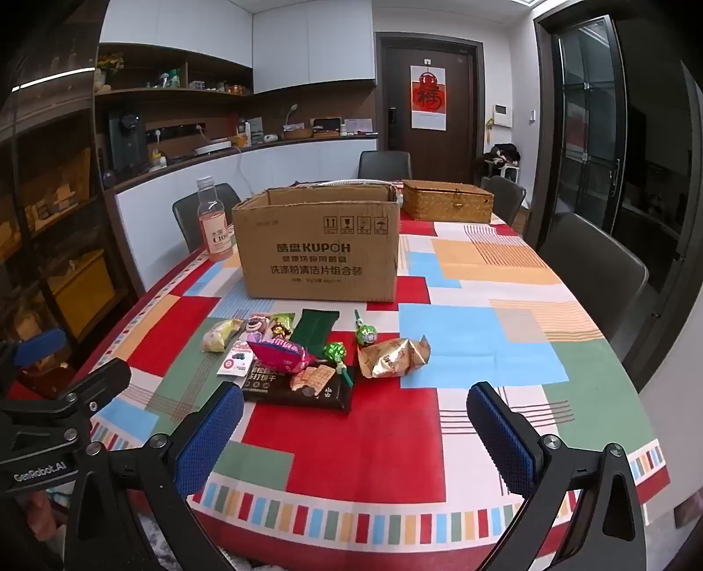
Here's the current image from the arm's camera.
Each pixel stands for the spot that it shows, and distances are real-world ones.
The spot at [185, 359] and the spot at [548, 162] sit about 226 centimeters from each other.
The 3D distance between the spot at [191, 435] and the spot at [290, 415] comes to 20 centimeters.
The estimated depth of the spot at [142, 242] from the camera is 86 centimeters.
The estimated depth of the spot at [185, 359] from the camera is 31 centimeters.
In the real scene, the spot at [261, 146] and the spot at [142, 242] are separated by 135 centimeters, point to point.
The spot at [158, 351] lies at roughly 32 centimeters from the camera.
